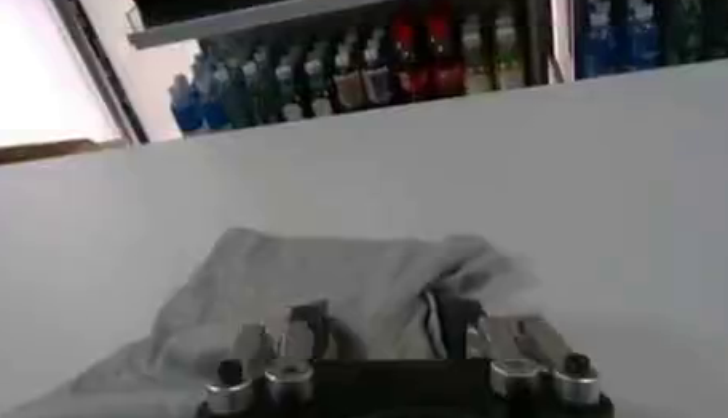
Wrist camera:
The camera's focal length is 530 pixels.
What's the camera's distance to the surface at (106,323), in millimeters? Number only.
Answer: 281
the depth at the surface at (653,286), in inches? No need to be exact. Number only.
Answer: 9
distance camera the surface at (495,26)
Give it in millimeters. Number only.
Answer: 1130
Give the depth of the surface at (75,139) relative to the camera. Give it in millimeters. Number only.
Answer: 2255
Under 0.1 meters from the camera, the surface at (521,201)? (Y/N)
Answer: N
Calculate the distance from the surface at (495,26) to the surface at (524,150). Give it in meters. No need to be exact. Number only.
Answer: 0.91
